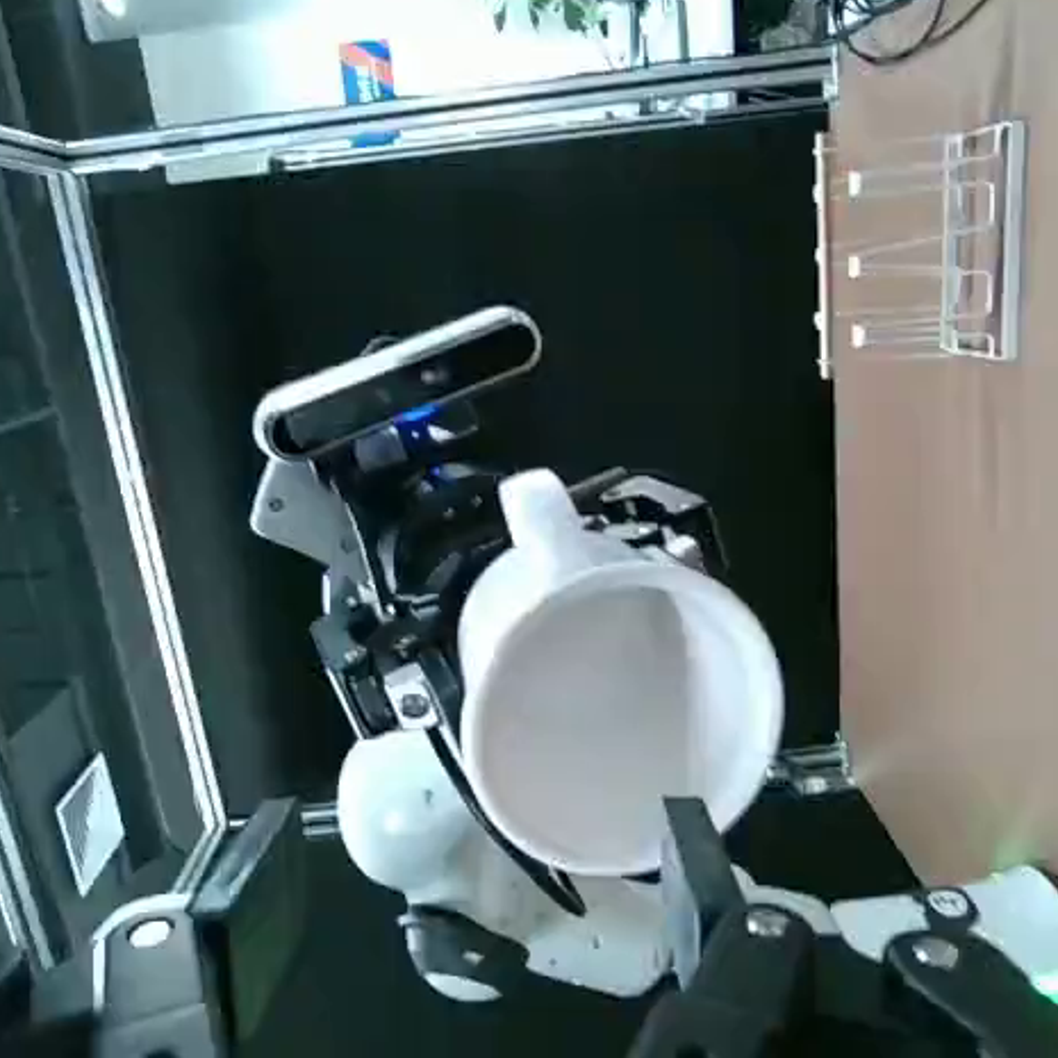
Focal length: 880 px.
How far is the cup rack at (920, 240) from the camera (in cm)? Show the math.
True size ≈ 25.2 cm
Edge pixels: (927, 137), (927, 356)
Size in the image = 356 − 137 = 219 px
Depth = focal length × true size ÷ size in the image = 880 × 25.2 ÷ 219 = 101.3 cm
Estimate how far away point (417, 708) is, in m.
0.30
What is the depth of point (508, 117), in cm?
131.5
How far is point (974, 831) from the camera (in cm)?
109.5
